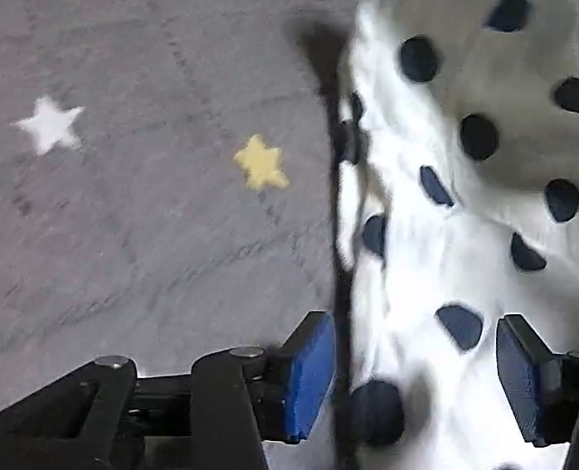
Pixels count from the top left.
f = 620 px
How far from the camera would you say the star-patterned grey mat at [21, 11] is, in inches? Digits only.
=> 8.2
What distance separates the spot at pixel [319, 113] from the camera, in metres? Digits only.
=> 0.247
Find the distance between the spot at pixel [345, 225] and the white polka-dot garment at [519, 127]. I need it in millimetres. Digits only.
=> 80
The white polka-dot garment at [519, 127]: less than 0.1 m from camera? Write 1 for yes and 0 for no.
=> 0
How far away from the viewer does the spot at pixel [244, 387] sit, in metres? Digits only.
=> 0.094
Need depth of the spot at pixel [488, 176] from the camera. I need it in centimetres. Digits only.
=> 23.7
